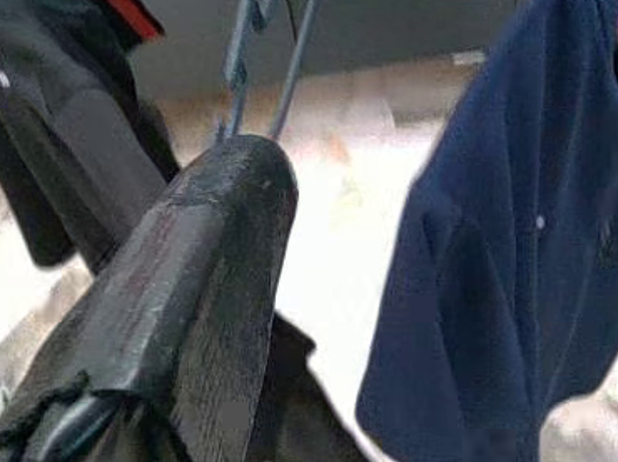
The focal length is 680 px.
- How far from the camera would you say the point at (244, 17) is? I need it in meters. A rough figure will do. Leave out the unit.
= 0.33
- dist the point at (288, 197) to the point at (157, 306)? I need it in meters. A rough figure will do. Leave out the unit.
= 0.03
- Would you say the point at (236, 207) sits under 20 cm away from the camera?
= Yes.
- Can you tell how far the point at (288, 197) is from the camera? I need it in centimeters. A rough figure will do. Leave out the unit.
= 9
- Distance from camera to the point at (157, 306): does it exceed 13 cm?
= No.
